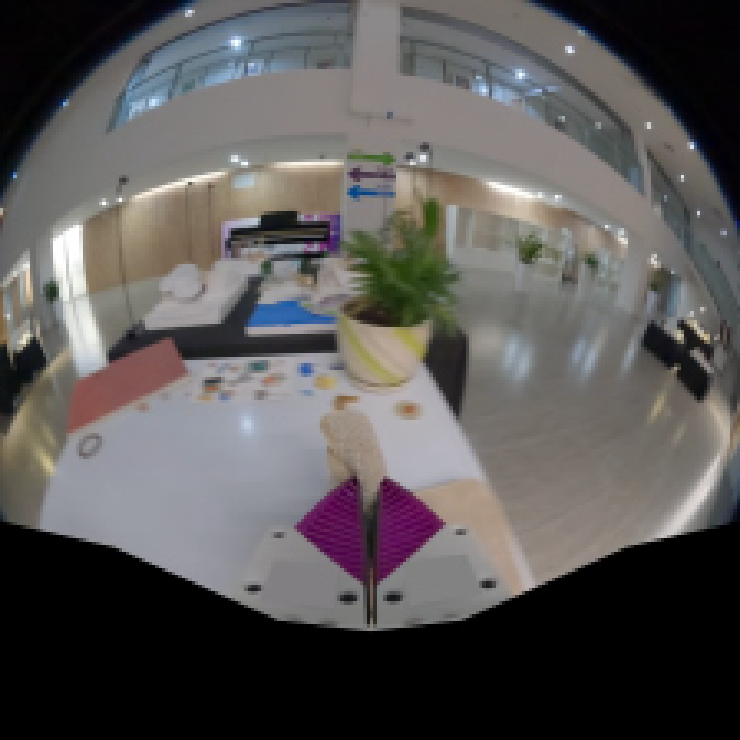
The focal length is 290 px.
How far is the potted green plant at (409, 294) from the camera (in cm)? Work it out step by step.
Real size ≈ 15.7 cm
Edges: (363, 291), (455, 297)
Apparent size = √((455 - 363)² + (297 - 291)²) = 92 px
Distance from the camera = focal length × real size / apparent size = 290 × 15.7 / 92 = 49.5 cm
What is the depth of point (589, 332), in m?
3.341
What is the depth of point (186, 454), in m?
0.381
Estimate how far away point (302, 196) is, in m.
4.577
